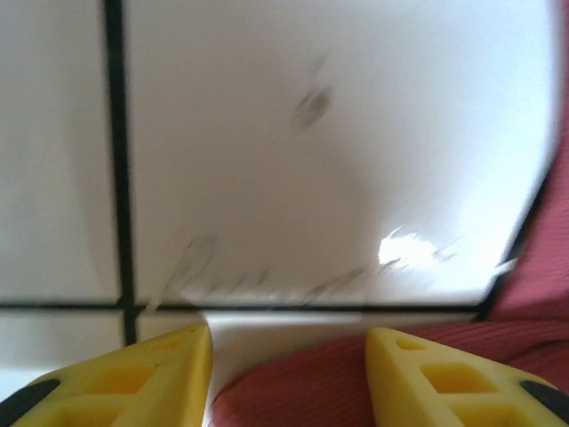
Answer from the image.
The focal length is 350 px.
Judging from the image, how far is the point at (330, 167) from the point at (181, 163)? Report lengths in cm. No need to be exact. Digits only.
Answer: 3
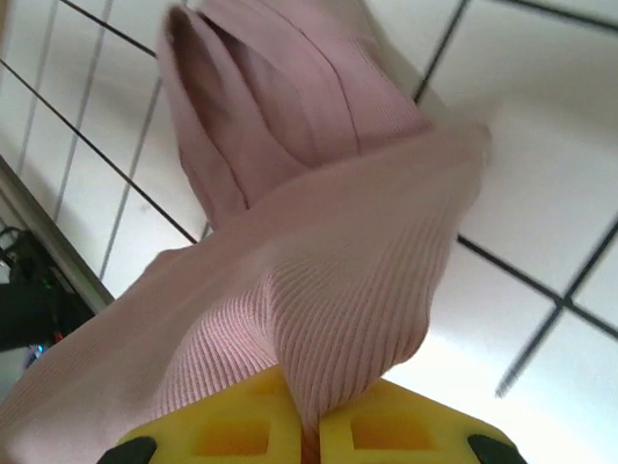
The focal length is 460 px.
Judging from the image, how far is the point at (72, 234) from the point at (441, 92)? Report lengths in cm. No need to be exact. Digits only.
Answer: 36
